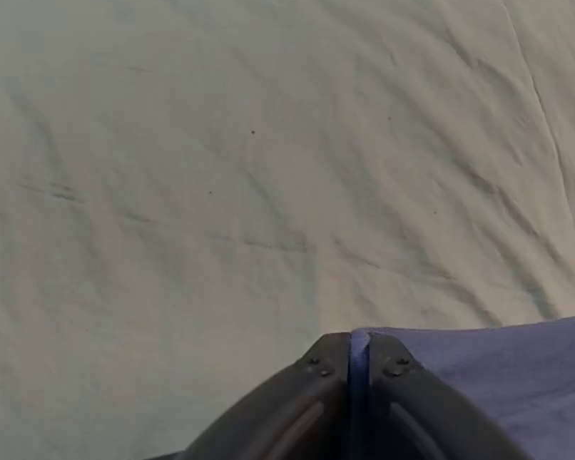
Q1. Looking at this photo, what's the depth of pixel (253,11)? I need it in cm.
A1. 31.6 cm.

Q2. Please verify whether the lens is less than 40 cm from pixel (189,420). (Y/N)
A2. Y.

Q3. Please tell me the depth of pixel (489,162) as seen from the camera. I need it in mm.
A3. 232 mm.

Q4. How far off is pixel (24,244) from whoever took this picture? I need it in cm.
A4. 22.3 cm.

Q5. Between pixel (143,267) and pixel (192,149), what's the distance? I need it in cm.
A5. 8.0 cm.

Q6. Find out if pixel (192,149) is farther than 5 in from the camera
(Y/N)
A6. Y.

